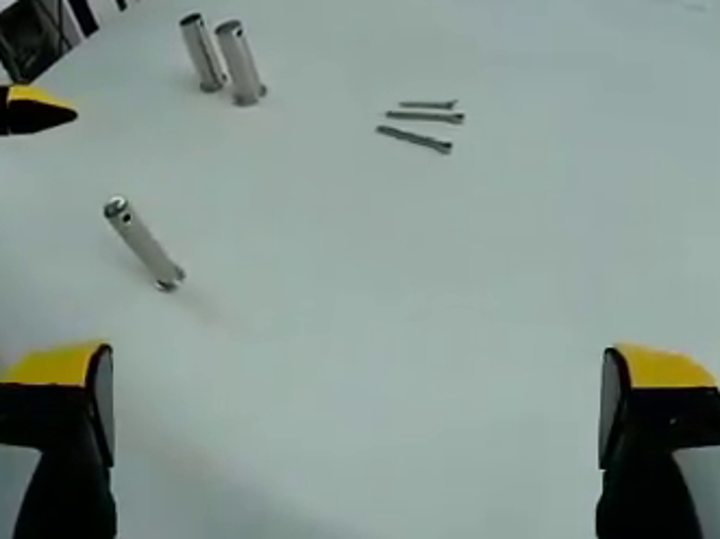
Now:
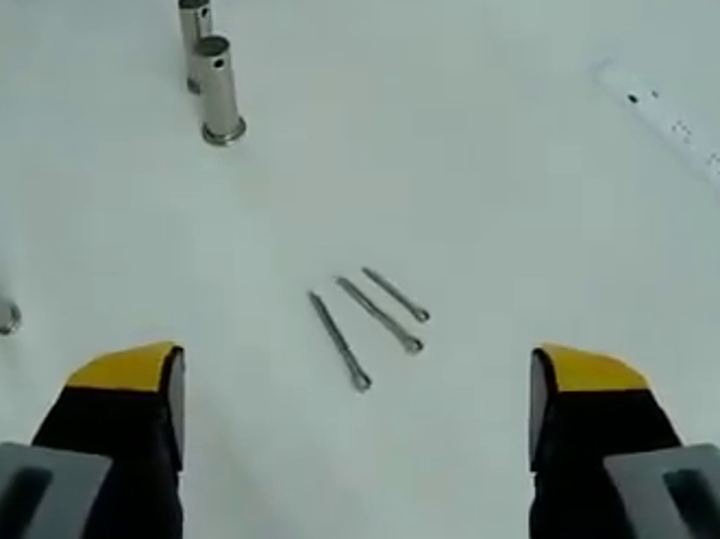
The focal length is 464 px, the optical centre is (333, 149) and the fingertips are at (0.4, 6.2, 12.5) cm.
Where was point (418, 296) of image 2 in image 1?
[444, 98]
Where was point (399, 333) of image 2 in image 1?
[445, 119]
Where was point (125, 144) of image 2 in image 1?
[185, 137]
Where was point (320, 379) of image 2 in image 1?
[408, 162]
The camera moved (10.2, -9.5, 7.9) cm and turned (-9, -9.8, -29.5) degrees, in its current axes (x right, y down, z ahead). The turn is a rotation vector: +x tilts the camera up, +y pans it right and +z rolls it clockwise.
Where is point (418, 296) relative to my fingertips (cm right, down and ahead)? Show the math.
Match in image 1: (444, 98)
Lens distortion: small
With the camera's turn undone = (444, 98) rotated by (9, 9.8, 29.5) degrees = (563, 109)
Shift in y = 109 − 296 = -187 px
Pixels from centre = 109 − 149 = -40 px
Depth = (focal length × move down − pixels from centre × move ahead) / shift = (464 × (-9.5) − (-40) × 7.9) / (-187) = (-4408 − (-316)) / (-187) = -4092 / (-187) = 21.9 cm
Right of the camera ≈ 4.2 cm
Down from the camera ≈ 7.3 cm
From the fingertips = (right, down, depth) − fingertips = (4.2, 7.3, 21.9) − (0.4, 6.2, 12.5) = (3.8, 1.1, 9.4) cm
Between the fingers? no
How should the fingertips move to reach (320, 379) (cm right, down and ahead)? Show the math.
Match in image 1: (408, 162)
Lens distortion: too large to triangulate
Depth by eye ≈ 18.2 cm
Right of the camera ≈ -0.5 cm
Down from the camera ≈ 9.9 cm
From the fingertips = (right, down, depth) − fingertips = (-0.5, 9.9, 18.2) − (0.4, 6.2, 12.5) = (-0.9, 3.7, 5.7) cm
Between the fingers? no
